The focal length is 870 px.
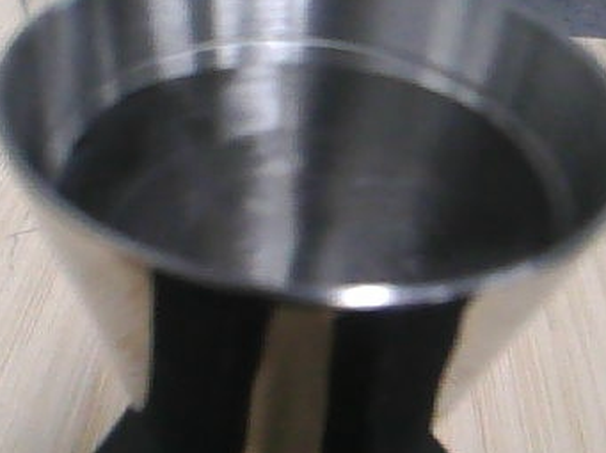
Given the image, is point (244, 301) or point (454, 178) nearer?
point (244, 301)

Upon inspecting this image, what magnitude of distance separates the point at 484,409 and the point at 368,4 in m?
0.116

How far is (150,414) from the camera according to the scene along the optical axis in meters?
0.076

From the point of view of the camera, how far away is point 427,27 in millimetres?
102

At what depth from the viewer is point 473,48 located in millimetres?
100

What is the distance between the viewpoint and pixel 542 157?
0.094m

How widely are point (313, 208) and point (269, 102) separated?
1.4 centimetres

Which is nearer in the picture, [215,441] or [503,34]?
[215,441]

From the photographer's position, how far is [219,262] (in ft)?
0.355

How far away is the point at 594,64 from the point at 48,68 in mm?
54

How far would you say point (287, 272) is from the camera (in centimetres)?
11.0

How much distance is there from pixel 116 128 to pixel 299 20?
0.085ft

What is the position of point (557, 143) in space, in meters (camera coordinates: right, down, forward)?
(0.027, -0.009, 0.093)

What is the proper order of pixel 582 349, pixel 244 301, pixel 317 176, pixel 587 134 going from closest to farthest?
1. pixel 244 301
2. pixel 587 134
3. pixel 317 176
4. pixel 582 349

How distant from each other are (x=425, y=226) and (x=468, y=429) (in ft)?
0.319

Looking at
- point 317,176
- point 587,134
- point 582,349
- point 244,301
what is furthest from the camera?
point 582,349

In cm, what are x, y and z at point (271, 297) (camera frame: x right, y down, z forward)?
(-0.2, 0.4, 5.4)

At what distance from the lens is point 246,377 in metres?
0.061

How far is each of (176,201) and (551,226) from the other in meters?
0.043

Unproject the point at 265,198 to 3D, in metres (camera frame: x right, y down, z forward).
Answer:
(-0.005, -0.004, 0.108)

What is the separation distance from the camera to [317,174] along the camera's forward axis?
108mm

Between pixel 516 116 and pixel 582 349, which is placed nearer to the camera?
pixel 516 116

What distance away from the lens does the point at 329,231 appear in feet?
0.359
